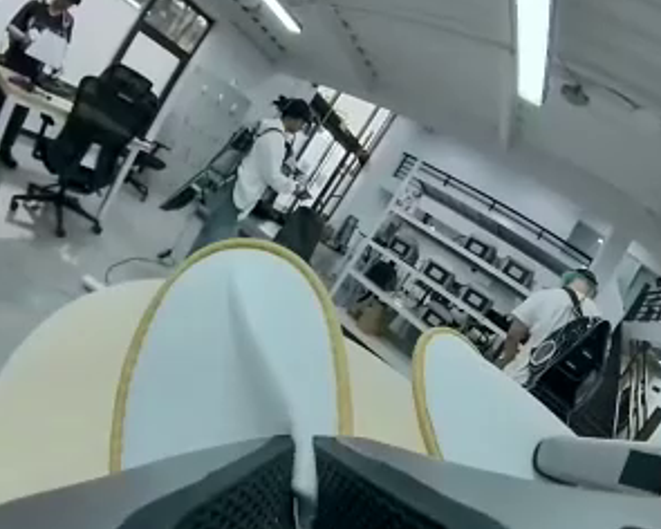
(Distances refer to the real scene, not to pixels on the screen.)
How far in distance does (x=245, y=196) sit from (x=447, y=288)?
2.113 meters

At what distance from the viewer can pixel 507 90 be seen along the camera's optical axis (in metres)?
2.577

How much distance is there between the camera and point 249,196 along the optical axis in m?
2.261

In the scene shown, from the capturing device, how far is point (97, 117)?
5.482 feet

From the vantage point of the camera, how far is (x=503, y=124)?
308.1 centimetres

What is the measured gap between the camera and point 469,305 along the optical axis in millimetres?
3098

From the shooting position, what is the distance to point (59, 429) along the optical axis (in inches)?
8.90

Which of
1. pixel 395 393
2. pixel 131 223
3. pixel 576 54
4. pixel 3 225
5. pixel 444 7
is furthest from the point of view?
pixel 131 223

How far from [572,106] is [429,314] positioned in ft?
7.544

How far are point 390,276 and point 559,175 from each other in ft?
7.146

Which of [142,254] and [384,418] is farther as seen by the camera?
[142,254]

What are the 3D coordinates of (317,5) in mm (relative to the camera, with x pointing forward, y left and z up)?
(2980, 98, 2640)

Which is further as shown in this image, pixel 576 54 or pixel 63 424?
pixel 576 54

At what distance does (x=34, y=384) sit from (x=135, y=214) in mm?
3294

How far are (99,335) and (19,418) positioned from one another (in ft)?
0.558

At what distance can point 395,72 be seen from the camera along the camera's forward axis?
385.0 cm

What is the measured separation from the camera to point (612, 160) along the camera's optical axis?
2615mm

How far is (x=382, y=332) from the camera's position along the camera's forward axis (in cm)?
368.3

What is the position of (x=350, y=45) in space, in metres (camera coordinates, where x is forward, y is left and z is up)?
(3.648, -0.270, 2.597)

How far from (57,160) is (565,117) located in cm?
394.3

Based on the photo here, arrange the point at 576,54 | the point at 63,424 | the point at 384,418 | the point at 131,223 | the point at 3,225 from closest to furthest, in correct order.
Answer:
1. the point at 63,424
2. the point at 384,418
3. the point at 3,225
4. the point at 576,54
5. the point at 131,223

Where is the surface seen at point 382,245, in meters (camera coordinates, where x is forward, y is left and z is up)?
(3.618, -0.553, 0.205)

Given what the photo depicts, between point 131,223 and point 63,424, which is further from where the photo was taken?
point 131,223
